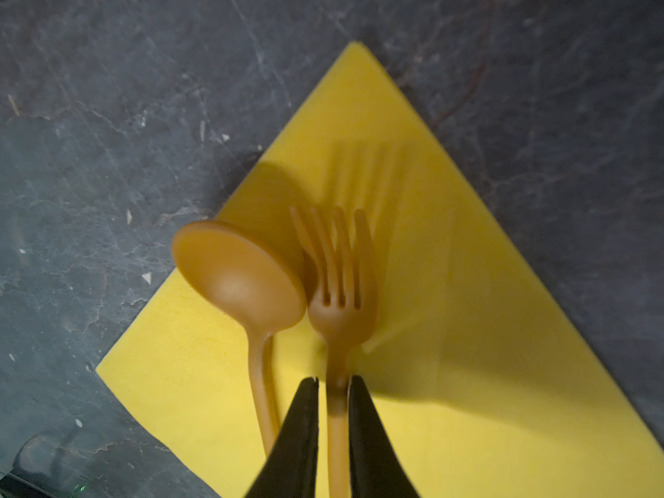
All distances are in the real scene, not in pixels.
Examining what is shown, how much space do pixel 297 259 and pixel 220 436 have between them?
0.377 ft

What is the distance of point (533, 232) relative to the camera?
66mm

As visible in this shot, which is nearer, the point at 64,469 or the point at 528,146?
the point at 528,146

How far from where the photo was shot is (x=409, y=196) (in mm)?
69

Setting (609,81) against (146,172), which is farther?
(146,172)

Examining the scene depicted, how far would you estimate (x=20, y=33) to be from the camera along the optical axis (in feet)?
0.281

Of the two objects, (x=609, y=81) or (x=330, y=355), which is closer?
(x=609, y=81)

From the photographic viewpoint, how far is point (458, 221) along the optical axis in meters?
0.068

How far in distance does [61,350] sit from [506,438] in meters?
0.224

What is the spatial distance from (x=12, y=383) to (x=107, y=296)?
0.554ft

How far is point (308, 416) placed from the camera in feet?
0.250

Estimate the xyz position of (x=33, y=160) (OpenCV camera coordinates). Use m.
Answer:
(-0.116, -0.032, 0.107)

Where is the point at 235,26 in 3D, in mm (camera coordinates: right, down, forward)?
(-24, -51, 67)

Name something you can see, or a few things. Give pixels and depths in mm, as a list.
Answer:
- fork [341,302]: 83 mm
- round-bowled spoon [239,280]: 81 mm

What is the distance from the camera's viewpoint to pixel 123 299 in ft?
0.412

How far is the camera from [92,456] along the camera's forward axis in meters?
0.217

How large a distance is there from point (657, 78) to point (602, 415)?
0.079 meters

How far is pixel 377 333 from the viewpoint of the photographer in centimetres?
8.9
